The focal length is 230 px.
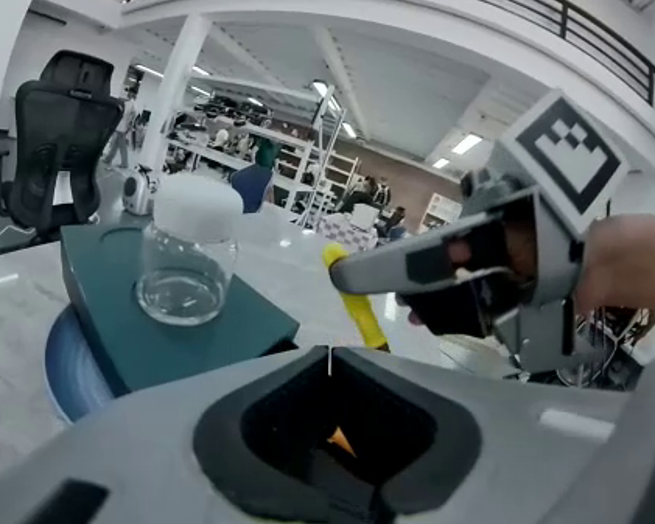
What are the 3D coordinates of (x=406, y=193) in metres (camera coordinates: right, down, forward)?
(1.832, -1.551, 5.072)

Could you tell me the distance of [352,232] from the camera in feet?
8.559

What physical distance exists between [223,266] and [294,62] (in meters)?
4.552

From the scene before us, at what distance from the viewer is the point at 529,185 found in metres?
0.100

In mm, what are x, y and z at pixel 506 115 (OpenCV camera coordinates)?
(2397, -1867, 2287)

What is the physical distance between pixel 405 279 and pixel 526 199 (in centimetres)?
7.9

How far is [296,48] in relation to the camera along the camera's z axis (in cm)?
268.3

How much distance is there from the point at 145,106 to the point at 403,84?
621.8 cm

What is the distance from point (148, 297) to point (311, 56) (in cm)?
413.7

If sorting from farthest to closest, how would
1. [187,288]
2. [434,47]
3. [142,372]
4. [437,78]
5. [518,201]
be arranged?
1. [437,78]
2. [434,47]
3. [187,288]
4. [142,372]
5. [518,201]

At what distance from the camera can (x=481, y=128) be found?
2940mm

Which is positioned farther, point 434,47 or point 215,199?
point 434,47

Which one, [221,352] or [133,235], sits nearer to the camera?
[221,352]

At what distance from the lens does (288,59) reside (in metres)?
3.096

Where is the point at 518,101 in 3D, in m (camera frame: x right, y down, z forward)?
(2.253, -1.791, 1.883)

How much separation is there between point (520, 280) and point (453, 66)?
3.043 m

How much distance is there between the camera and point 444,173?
4.689m

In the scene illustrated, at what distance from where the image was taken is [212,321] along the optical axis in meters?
0.188

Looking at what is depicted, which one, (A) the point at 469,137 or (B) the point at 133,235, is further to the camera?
(A) the point at 469,137

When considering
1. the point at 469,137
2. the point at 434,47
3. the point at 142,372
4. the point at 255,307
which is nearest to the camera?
the point at 142,372

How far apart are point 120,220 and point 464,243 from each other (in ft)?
8.444

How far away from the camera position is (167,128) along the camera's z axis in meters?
2.235

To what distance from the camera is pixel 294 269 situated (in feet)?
1.870
